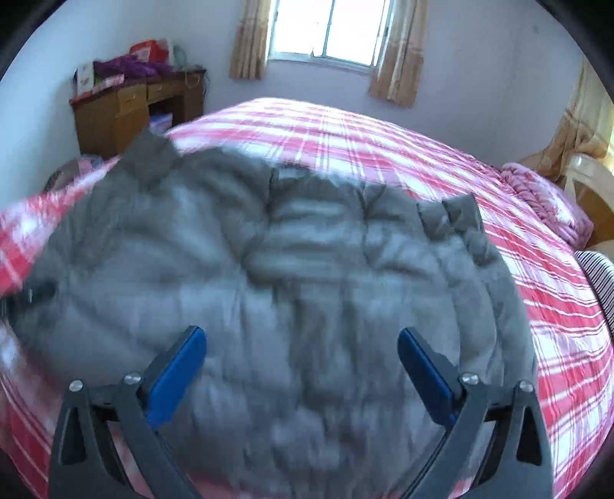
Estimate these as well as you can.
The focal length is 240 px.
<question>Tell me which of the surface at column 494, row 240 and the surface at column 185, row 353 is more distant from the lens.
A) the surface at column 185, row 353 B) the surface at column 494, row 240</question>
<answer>B</answer>
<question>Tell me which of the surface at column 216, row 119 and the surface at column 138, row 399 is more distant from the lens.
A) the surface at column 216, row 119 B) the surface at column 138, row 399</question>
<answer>A</answer>
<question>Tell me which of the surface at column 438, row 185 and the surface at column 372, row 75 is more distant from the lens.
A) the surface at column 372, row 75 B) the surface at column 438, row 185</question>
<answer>A</answer>
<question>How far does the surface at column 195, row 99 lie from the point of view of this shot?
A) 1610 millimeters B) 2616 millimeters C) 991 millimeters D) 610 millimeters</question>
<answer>A</answer>
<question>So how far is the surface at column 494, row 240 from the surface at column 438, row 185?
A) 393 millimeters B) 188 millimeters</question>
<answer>B</answer>
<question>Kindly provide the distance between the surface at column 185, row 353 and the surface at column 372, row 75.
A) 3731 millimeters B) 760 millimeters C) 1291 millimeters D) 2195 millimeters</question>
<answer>D</answer>
